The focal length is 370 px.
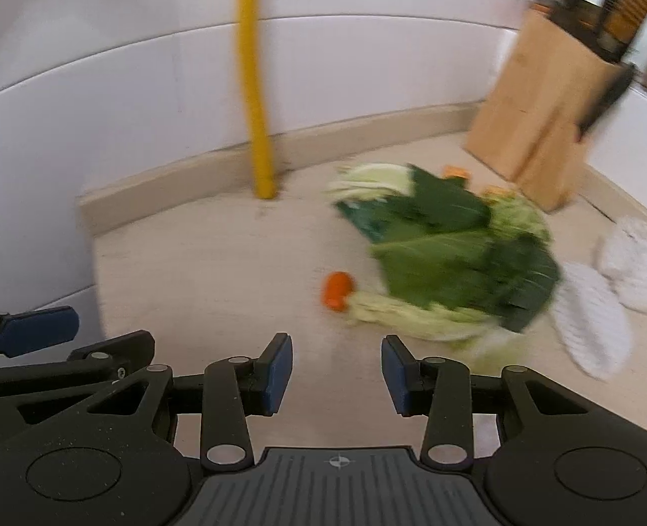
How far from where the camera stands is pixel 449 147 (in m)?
0.456

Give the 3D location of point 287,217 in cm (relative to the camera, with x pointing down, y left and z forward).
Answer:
(-4.2, 3.3, 34.3)

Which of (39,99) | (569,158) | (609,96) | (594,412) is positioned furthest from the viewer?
(569,158)

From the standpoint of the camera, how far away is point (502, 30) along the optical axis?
41.3 centimetres

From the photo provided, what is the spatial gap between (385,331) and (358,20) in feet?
0.971

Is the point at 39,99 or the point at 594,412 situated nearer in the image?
the point at 594,412

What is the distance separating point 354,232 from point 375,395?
154 mm

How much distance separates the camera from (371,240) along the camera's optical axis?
309 millimetres

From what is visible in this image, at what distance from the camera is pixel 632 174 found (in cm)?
33.5

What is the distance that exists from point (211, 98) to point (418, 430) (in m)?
0.311

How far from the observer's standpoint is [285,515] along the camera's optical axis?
44 millimetres

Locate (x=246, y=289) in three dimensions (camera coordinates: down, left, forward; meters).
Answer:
(0.020, 0.059, 0.285)

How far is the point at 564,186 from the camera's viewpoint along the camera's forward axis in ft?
1.153

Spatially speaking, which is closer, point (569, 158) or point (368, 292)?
point (368, 292)

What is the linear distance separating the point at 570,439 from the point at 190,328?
0.249m

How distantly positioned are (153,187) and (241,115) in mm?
105

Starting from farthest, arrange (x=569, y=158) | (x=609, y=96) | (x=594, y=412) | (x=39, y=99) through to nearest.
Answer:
(x=569, y=158), (x=609, y=96), (x=39, y=99), (x=594, y=412)

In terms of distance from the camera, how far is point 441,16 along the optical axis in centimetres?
35.8

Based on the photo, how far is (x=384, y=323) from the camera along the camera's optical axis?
0.260m

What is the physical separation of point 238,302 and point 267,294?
0.023 metres

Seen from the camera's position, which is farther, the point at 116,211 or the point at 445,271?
the point at 116,211

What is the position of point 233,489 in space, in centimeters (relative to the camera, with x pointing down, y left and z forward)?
(3.4, 1.4, 4.9)

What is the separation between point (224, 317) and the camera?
0.265 m
